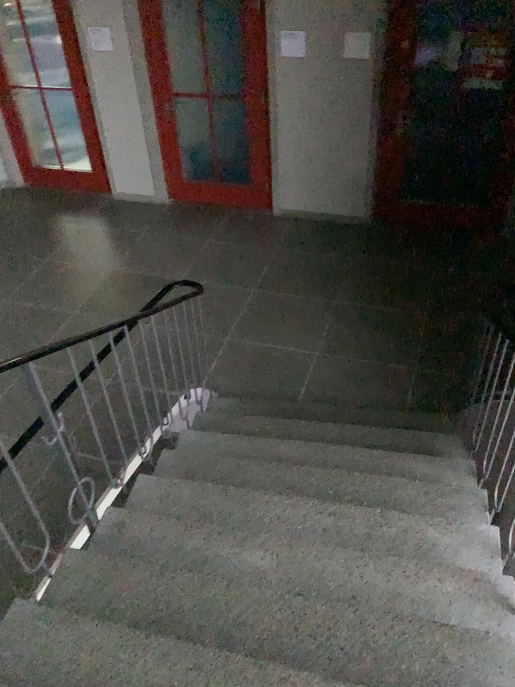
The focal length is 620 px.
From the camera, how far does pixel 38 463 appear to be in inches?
120

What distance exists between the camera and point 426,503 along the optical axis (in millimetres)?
2867

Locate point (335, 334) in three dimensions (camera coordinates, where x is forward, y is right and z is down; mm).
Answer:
(4968, 621, -75)

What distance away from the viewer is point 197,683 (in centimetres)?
175

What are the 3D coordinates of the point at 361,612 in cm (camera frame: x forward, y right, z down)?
(210, 35, 91)

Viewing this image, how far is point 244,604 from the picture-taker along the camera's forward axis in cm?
210

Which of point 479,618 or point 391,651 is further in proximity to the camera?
point 479,618

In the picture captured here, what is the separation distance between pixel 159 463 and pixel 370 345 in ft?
7.24

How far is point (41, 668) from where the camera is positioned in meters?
1.76

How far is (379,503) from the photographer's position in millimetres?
2853

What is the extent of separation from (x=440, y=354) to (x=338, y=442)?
1497 millimetres

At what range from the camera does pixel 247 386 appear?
14.3ft

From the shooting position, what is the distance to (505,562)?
2418 millimetres

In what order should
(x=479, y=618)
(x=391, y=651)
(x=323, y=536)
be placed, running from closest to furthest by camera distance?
(x=391, y=651) < (x=479, y=618) < (x=323, y=536)

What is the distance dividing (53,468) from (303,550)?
1263mm

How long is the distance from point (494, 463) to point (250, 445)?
4.18ft

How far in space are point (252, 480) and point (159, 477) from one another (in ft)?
1.49

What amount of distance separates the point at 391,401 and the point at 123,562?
96.0 inches

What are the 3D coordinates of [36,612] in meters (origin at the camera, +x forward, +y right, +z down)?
(1.95, -0.70, 0.85)

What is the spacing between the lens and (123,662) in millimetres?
1805

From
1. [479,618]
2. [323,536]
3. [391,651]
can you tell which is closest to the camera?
[391,651]
